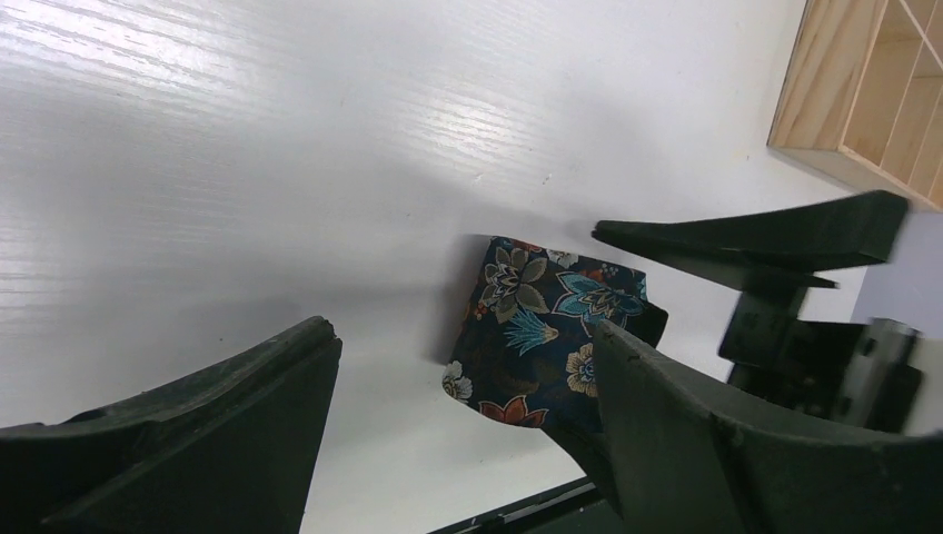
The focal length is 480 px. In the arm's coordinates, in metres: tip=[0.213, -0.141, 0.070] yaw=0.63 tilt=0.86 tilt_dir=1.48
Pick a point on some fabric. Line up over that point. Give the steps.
Fabric: at (518, 375)
Going straight down, the gripper lands at: (373, 278)
Gap right in the picture ≈ 0.036 m
Gap up in the picture ≈ -0.035 m
Picture right, in the arm's axes = (cos(yaw), sin(yaw)) = (cos(0.63), sin(0.63)) = (0.808, 0.589)
Picture up, in the arm's axes = (-sin(yaw), cos(yaw)) = (-0.589, 0.808)
Move = gap right × picture right + gap up × picture up = 0.036 × (0.808, 0.589) + (-0.035) × (-0.589, 0.808) = (0.050, -0.007) m
New position = tip + move = (0.213, -0.141) + (0.050, -0.007) = (0.263, -0.148) m
Distance to move = √(0.050² + (-0.007)²) = 0.050 m
Lined up to begin with (within 0.02 m)? 0.050 ≥ 0.02, so no
